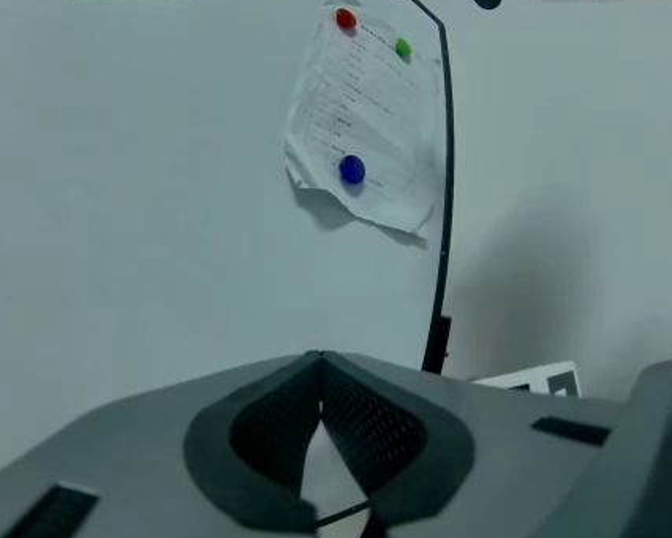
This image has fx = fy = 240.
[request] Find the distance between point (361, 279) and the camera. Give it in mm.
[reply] 246mm
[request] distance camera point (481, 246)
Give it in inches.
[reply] 15.7in
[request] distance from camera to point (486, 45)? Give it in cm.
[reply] 41.2cm
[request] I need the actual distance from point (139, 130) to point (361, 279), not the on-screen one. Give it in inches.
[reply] 9.2in
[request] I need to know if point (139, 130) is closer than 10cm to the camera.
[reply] No
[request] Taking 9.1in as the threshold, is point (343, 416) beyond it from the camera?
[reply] No
